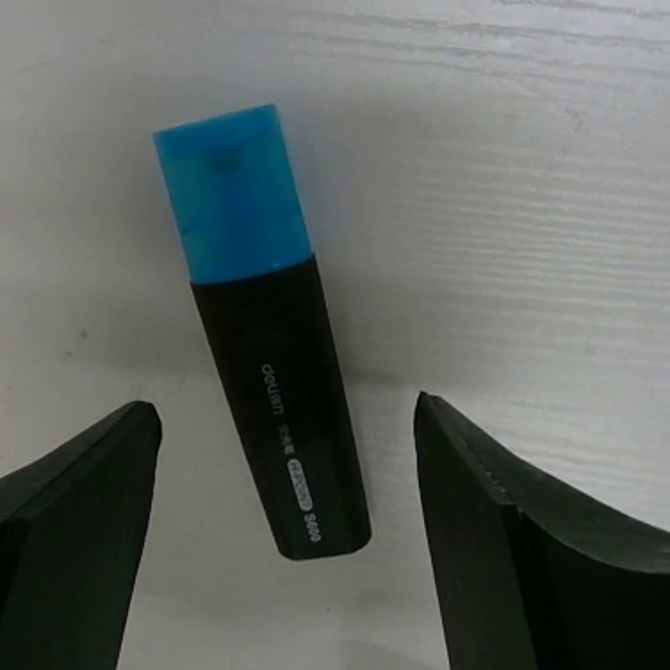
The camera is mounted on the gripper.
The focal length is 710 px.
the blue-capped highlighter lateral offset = 5 mm to the left.
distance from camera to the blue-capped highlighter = 145 mm.
